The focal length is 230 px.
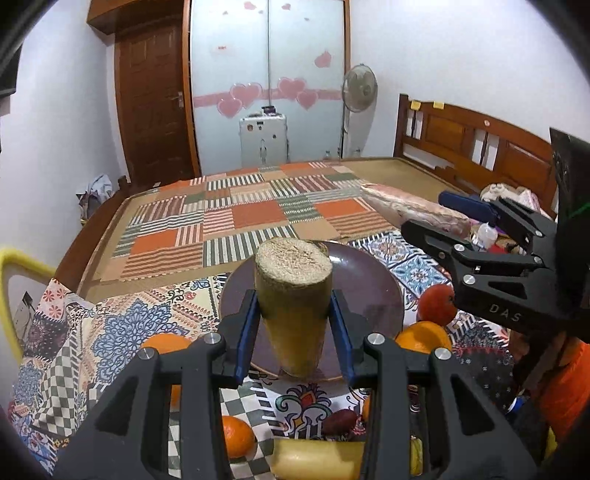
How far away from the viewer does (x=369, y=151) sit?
75.78 inches

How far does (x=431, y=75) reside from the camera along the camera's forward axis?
39.47 inches

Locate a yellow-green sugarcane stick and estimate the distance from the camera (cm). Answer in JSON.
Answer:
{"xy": [293, 292], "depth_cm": 9.8}

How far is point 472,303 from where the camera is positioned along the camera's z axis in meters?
0.087

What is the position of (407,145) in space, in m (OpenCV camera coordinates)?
(0.832, -0.690, 1.441)

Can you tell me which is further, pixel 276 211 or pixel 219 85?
pixel 219 85

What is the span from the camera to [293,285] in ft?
0.318

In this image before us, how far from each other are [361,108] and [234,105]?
3.563 feet

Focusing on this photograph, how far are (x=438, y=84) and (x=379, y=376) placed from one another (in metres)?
1.650

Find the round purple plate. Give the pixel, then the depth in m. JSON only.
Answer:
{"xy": [372, 292], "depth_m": 0.241}

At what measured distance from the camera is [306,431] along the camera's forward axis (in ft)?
0.434

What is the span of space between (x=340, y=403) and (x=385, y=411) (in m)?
0.143

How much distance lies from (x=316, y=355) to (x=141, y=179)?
2876mm

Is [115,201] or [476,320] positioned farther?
[115,201]

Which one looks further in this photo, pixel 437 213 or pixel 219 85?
pixel 219 85

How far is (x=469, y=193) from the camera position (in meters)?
1.031

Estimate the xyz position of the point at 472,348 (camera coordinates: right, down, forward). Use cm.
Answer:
(19.9, 12.4, 17.3)

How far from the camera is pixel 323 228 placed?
2.371 feet

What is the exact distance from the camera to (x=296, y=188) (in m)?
0.990
